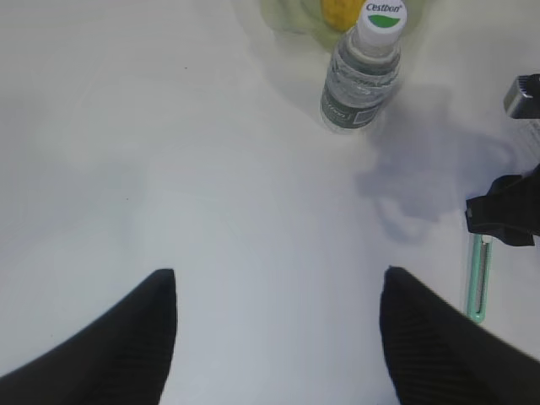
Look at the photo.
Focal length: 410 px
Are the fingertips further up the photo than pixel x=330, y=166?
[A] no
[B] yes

[A]

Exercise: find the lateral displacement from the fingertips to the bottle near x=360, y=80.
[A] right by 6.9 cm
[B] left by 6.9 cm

[A]

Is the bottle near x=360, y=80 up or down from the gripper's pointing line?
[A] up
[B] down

[A]

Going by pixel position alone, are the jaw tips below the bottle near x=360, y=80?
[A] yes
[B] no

[A]

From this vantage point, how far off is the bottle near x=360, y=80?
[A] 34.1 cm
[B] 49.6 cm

[A]

